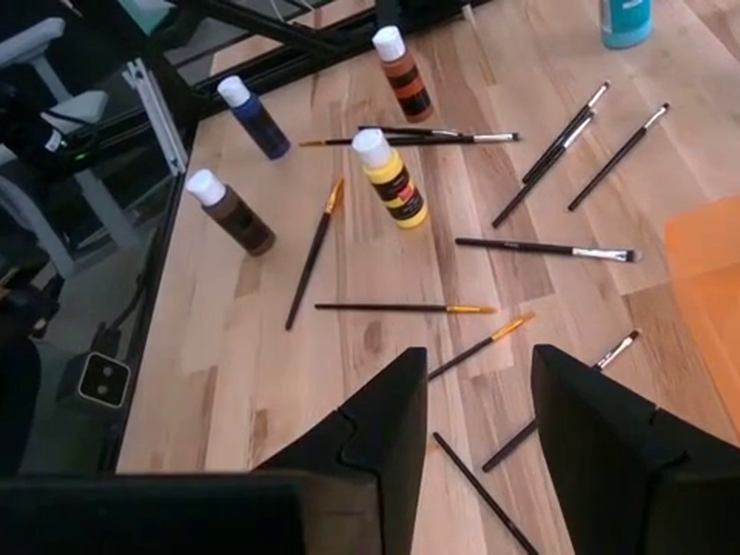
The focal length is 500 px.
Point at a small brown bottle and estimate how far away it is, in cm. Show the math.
Position in the image: (219, 199)
Edges: (193, 174), (267, 249)
Size in the image = √((267 − 193)² + (249 − 174)²) = 105 px
Real size ≈ 10.1 cm
Distance from the camera = focal length × real size / size in the image = 500 × 10.1 / 105 = 48.1 cm
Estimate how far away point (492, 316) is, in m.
0.393
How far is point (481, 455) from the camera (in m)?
0.337
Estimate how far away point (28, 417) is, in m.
0.413
